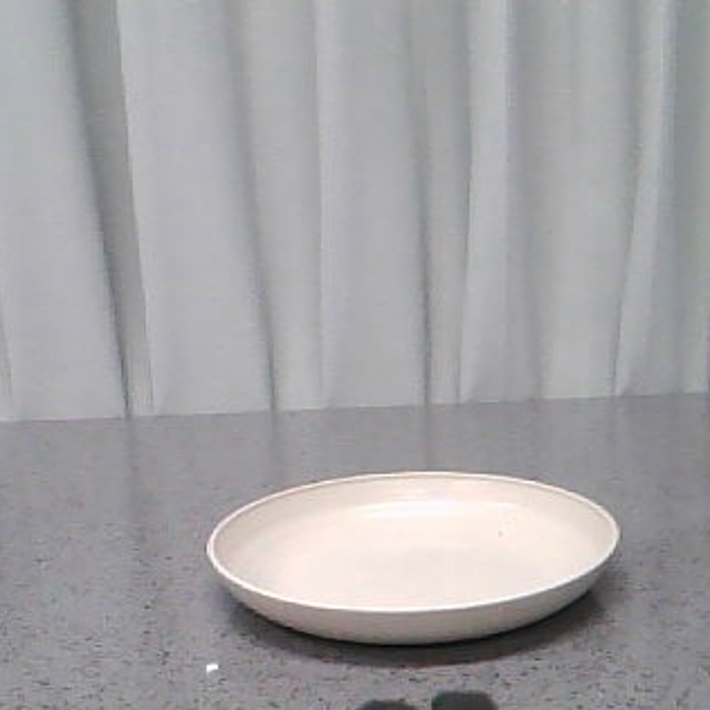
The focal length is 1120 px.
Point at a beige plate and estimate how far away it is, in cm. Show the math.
Position in the image: (396, 556)
Endpoints: (210, 557), (607, 557)
Apparent size = 607 - 210 = 397 px
Actual size ≈ 18.9 cm
Distance = focal length × actual size / apparent size = 1120 × 18.9 / 397 = 53.3 cm
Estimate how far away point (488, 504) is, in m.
0.614
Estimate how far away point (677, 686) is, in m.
0.440
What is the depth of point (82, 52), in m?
0.856
